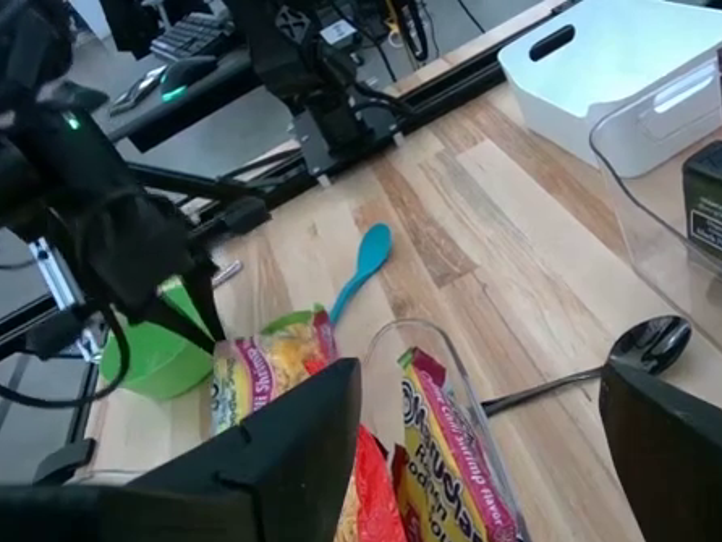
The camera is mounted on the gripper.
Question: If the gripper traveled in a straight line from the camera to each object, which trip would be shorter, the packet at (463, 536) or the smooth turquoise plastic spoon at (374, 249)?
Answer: The packet

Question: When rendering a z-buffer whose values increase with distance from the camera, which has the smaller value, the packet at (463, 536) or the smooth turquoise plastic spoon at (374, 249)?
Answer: The packet

